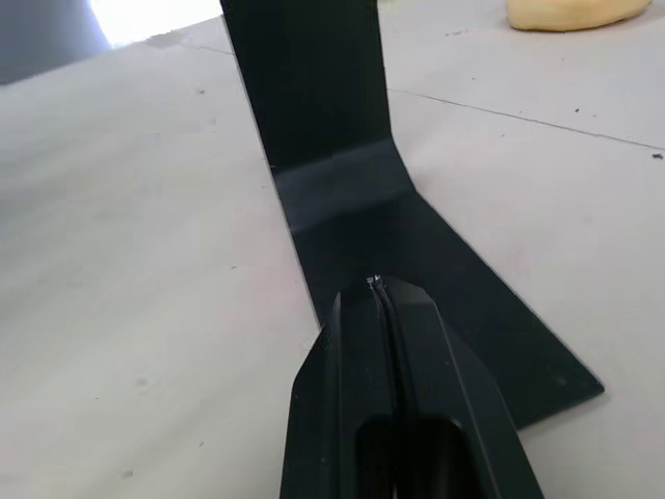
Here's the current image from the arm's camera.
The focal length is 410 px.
The z-distance from the camera to pixel x=542, y=300 is 11.4 cm.
In the depth comparison of pixel x=187, y=448 and pixel x=170, y=299, the closer one is pixel x=187, y=448.
The real-world distance between pixel x=542, y=300 and pixel x=187, y=448 is approximately 10.2 cm.
The camera sees pixel x=321, y=152 at a depth of 15.3 cm.
